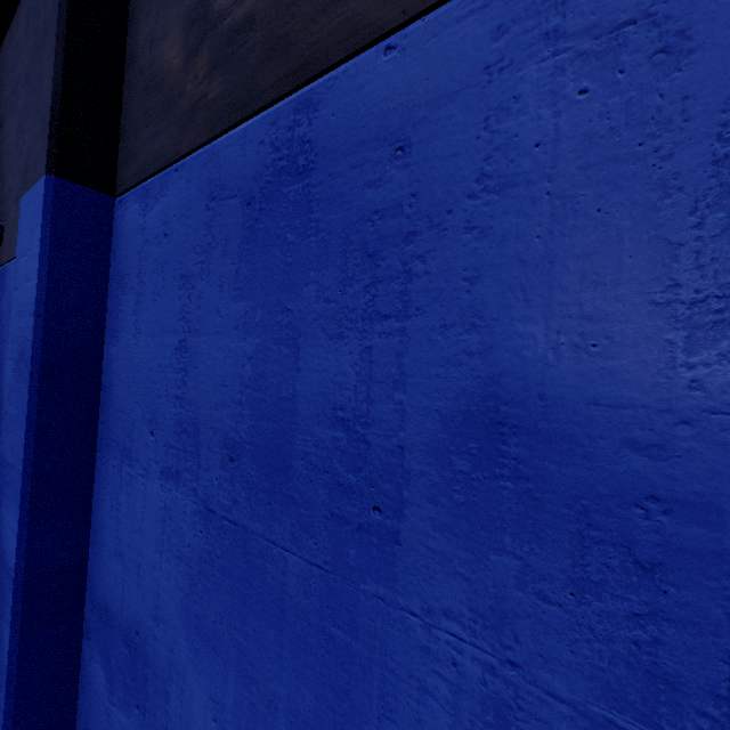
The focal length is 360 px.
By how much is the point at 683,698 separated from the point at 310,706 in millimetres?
1494

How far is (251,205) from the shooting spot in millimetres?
2162

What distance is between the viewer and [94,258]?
335cm

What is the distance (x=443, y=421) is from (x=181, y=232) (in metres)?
2.38

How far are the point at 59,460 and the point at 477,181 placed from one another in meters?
3.92

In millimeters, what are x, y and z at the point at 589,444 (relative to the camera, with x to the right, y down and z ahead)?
(670, 237, 1091)

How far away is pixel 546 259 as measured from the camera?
1.19 meters

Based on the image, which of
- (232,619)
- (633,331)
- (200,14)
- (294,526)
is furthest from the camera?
(200,14)

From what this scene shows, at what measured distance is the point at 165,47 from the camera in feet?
9.75

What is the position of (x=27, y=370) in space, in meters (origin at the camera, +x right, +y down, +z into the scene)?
(-2.87, 0.04, 3.11)

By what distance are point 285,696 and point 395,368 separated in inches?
67.4

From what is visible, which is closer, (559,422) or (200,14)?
(559,422)

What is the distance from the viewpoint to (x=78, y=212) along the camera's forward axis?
3244 mm

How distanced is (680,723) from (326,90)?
2666 millimetres

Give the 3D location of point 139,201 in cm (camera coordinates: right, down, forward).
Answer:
(-193, -140, 312)

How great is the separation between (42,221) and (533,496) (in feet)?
13.5

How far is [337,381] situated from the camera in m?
1.70

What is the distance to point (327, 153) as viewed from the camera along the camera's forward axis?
5.92ft

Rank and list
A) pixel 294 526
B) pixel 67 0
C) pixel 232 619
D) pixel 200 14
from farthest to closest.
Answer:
pixel 67 0 > pixel 200 14 > pixel 232 619 > pixel 294 526

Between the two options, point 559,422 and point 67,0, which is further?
point 67,0

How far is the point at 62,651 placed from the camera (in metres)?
3.28

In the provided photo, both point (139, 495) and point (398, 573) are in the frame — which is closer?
point (398, 573)

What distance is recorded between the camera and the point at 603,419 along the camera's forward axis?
3.51 ft
